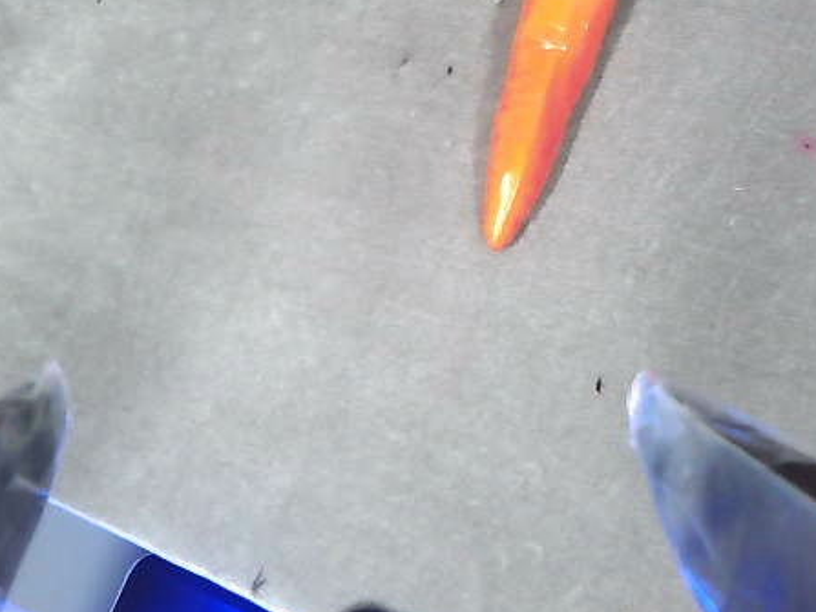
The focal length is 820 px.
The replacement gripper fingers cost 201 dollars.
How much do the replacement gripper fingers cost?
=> They cost 201 dollars.
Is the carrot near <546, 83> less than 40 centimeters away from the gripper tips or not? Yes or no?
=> Yes
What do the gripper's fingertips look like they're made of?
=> Clear or translucent plastic
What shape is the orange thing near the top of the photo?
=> It is long and tapered, narrowing to a rounded tip.
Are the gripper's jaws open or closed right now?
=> The gripper is open, with a wide gap between its two fingers.
